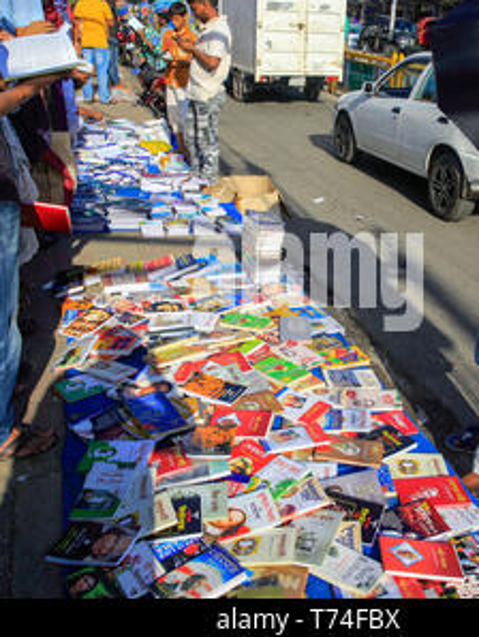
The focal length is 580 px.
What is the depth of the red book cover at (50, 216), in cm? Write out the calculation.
Endpoints: (22, 213), (71, 220)
Real size ≈ 26.5 cm
Apparent size = √((71 - 22)² + (220 - 213)²) = 49 px
Depth = focal length × real size / apparent size = 580 × 26.5 / 49 = 313.7 cm
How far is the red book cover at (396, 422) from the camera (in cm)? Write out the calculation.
Endpoints: (373, 413), (419, 432)
Real size ≈ 25.3 cm
Apparent size = √((419 - 373)² + (432 - 413)²) = 50 px
Depth = focal length × real size / apparent size = 580 × 25.3 / 50 = 293.5 cm
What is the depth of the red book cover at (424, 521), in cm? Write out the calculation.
Endpoints: (398, 506), (450, 535)
Real size ≈ 24.3 cm
Apparent size = √((450 - 398)² + (535 - 506)²) = 60 px
Depth = focal length × real size / apparent size = 580 × 24.3 / 60 = 234.9 cm
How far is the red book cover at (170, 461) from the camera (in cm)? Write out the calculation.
Endpoints: (150, 463), (191, 463)
Real size ≈ 17.7 cm
Apparent size = 191 - 150 = 41 px
Depth = focal length × real size / apparent size = 580 × 17.7 / 41 = 250.4 cm
